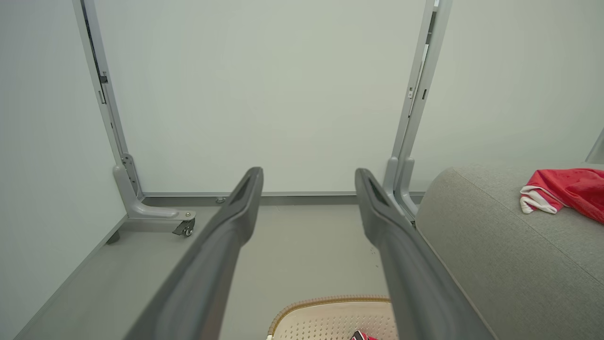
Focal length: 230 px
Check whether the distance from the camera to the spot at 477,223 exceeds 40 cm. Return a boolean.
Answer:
True
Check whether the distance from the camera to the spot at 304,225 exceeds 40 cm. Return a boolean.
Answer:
True
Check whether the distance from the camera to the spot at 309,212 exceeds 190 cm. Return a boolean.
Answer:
False
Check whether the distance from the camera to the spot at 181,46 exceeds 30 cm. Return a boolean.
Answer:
True
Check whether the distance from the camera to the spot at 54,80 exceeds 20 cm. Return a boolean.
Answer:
True
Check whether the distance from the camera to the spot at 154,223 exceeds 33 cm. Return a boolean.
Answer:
True
